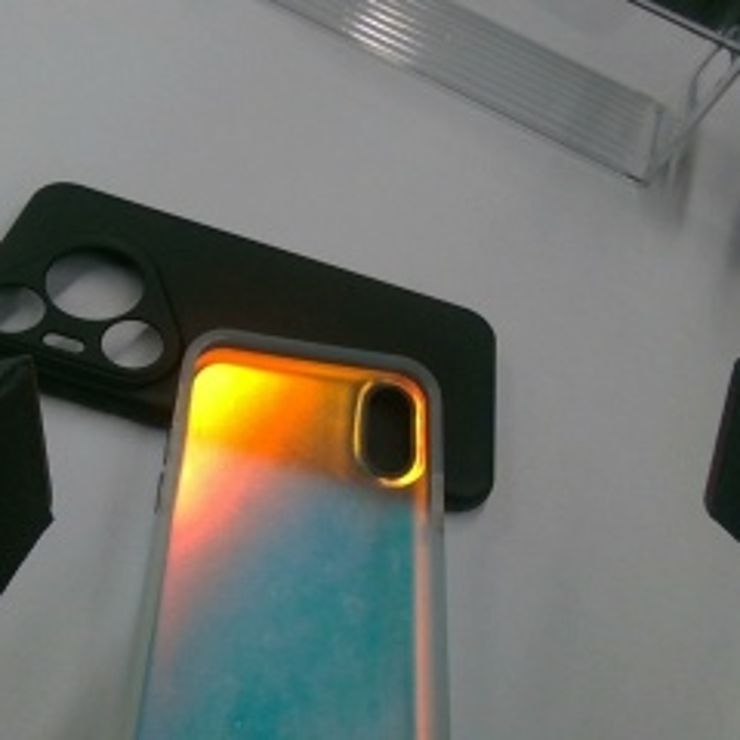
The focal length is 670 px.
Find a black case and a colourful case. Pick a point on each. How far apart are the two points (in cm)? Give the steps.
Black case: at (269, 316), depth ≈ 21.4 cm
Colourful case: at (300, 541), depth ≈ 18.0 cm
Difference in the image plane ≈ 6.4 cm
Depth difference = 21.4 - 18.0 = 3.4 cm
Straight-line distance = √(difference in the image plane² + depth difference²) = √(6.4² + 3.4²) = 7.2 cm
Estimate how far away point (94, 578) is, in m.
0.166
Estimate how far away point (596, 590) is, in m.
0.198
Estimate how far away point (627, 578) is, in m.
0.203
